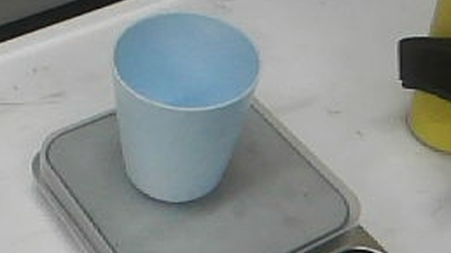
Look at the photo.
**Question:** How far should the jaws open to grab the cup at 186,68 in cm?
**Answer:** 6.4

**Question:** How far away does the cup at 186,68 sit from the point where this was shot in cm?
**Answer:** 46.1

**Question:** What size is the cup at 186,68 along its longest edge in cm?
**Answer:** 10.0

